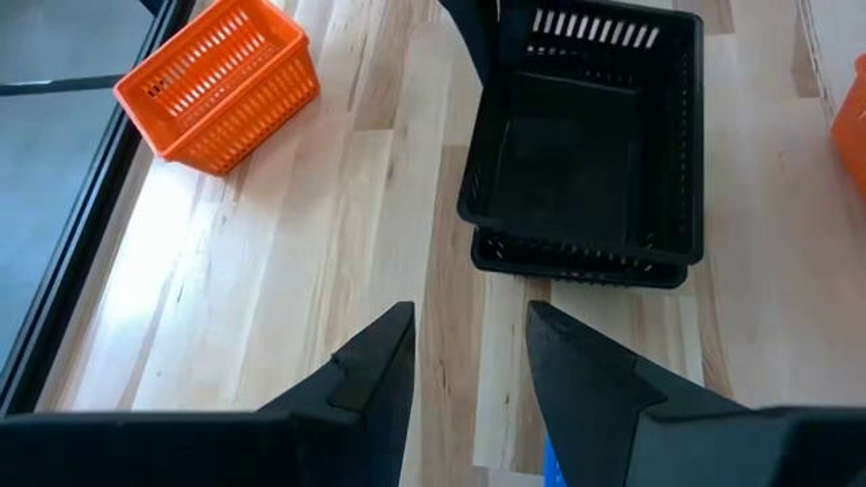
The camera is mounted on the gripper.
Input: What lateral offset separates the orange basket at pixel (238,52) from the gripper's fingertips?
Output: left by 20.7 cm
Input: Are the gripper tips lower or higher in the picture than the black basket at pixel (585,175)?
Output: lower
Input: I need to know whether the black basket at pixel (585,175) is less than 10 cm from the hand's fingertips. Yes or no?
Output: no
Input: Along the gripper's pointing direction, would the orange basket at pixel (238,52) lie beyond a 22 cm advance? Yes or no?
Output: yes
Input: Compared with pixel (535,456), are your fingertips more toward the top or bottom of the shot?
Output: top
